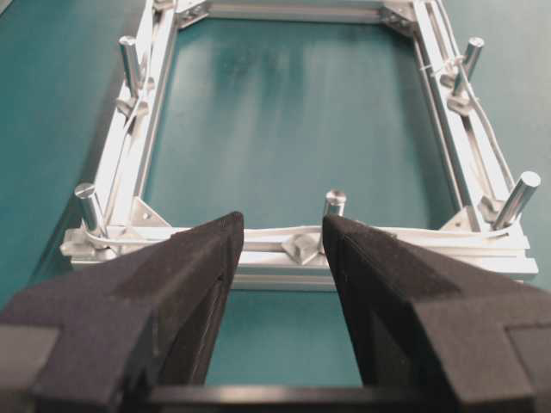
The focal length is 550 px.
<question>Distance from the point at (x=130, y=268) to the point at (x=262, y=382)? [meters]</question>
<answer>The distance is about 0.258 meters.</answer>
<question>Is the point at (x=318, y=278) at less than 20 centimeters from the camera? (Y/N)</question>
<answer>N</answer>
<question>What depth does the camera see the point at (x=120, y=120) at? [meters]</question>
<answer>Maybe 0.438 meters.</answer>
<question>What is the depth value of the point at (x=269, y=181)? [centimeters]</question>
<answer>43.8 centimeters.</answer>
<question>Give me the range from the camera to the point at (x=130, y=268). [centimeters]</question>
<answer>About 9.4 centimeters.</answer>
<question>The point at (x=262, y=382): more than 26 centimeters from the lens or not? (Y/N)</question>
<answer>Y</answer>
